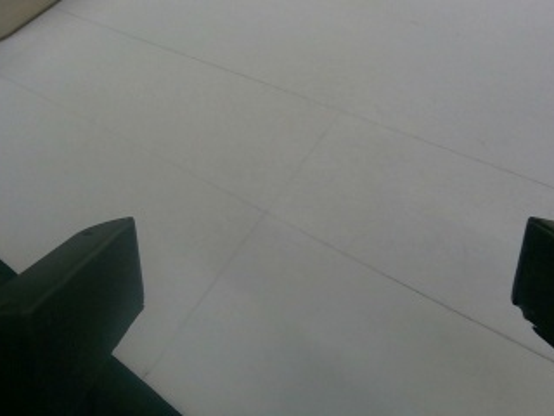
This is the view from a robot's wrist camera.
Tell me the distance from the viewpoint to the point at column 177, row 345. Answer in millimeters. 195
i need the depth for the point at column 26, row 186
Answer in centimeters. 26.9
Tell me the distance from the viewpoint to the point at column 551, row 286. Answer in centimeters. 7.7
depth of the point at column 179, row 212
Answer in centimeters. 23.8
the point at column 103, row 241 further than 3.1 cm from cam Yes
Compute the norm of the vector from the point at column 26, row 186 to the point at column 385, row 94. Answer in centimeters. 26.0
